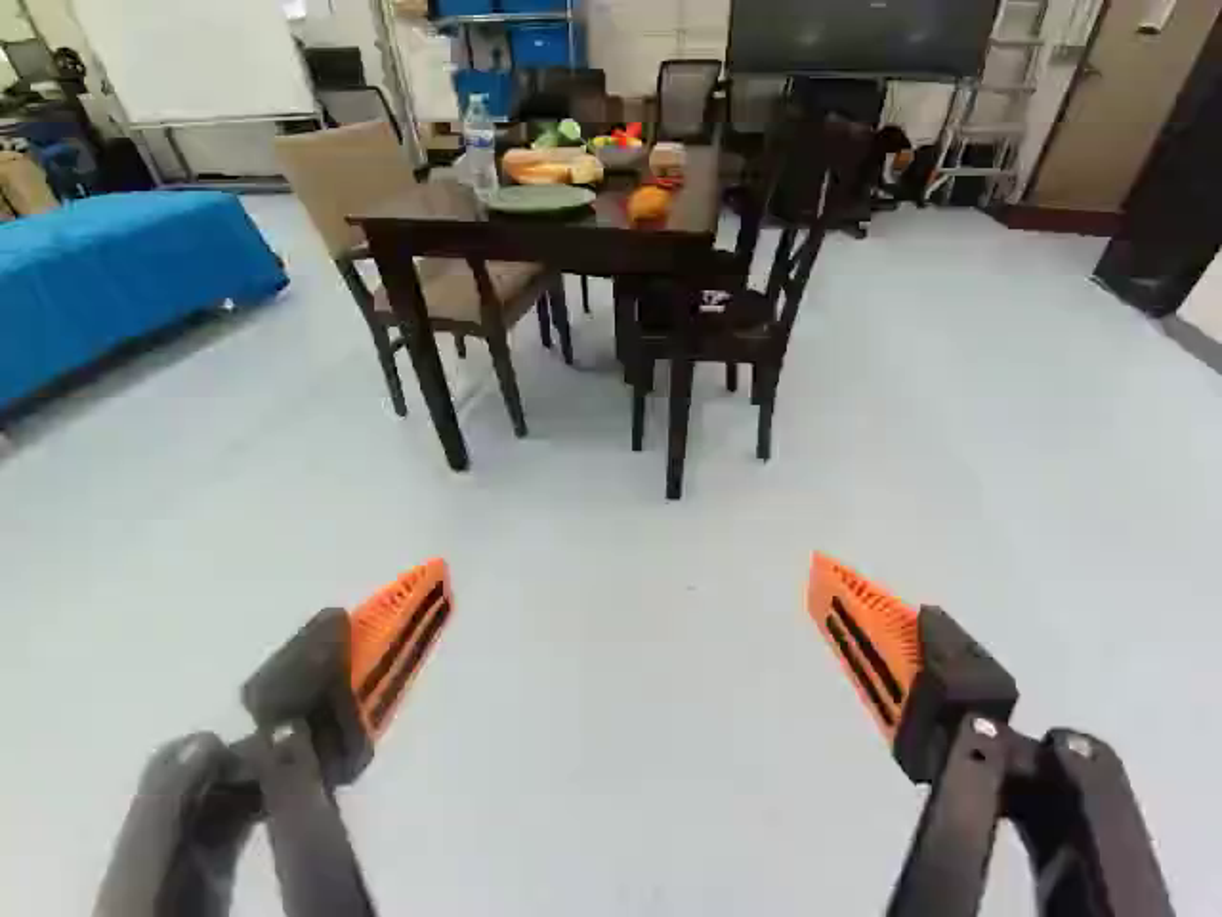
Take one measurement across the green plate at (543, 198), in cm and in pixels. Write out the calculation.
True size ≈ 22.8 cm
Edges: (487, 201), (594, 197)
Size in the image = √((594 − 487)² + (201 − 197)²) = 107 px
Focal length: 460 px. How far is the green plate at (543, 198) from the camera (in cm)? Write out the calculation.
Depth = focal length × true size / size in the image = 460 × 22.8 / 107 = 98.0 cm
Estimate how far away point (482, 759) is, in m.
0.842
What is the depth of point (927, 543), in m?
1.209
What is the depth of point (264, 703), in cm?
10.3
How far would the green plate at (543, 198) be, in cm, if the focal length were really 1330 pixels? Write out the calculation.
Depth = focal length × true size / size in the image = 1330 × 22.8 / 107 = 283.4 cm
